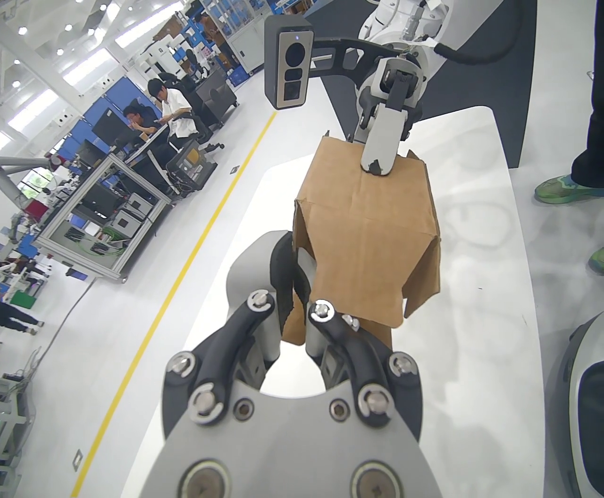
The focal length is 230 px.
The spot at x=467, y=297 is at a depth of two hundred eighty-one millimetres.
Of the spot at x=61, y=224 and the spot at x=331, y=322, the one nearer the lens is the spot at x=331, y=322.
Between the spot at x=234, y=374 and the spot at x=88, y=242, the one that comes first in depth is the spot at x=234, y=374.
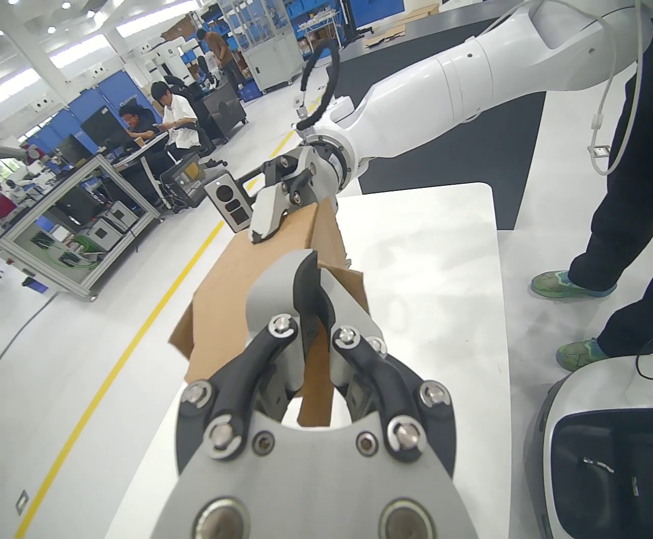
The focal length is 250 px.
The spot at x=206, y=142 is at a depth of three thousand one hundred thirty-one millimetres.
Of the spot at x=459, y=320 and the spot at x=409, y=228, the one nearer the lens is the spot at x=459, y=320.
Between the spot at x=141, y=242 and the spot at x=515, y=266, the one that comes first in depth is the spot at x=515, y=266.
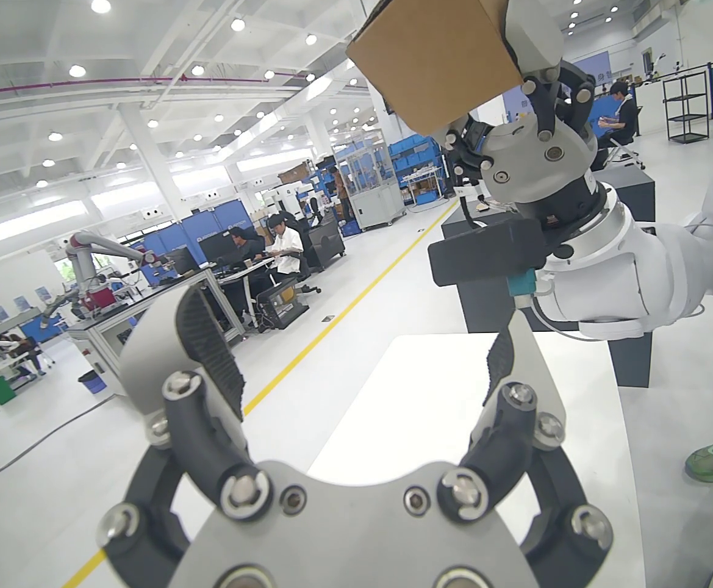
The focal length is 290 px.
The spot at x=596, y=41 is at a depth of five thousand three hundred ninety-two millimetres.
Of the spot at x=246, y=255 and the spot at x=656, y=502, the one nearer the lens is the spot at x=656, y=502.
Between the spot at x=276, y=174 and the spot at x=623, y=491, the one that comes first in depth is the spot at x=623, y=491.
